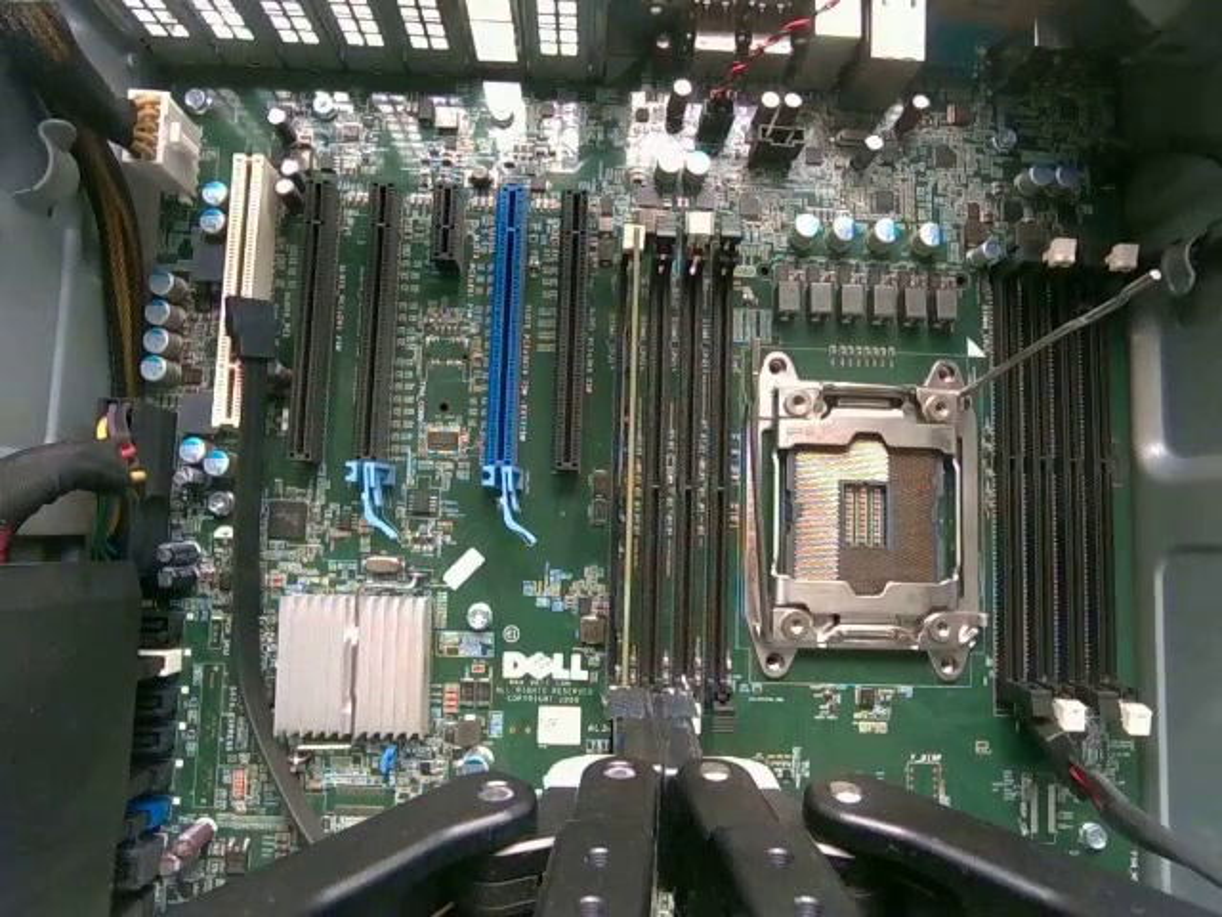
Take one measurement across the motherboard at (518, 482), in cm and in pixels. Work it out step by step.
Physical span ≈ 30.7 cm
Endpoints: (176, 494), (1123, 462)
Span in the image = √((1123 − 176)² + (494 − 462)²) = 948 px
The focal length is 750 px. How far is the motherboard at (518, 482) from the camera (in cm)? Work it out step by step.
Depth = focal length × physical span ÷ span in the image = 750 × 30.7 ÷ 948 = 24.3 cm
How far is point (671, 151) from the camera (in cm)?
24.5
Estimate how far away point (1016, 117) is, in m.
0.258
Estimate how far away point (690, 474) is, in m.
0.239
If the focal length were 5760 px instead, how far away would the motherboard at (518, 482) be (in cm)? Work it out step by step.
Depth = focal length × physical span ÷ span in the image = 5760 × 30.7 ÷ 948 = 186.5 cm
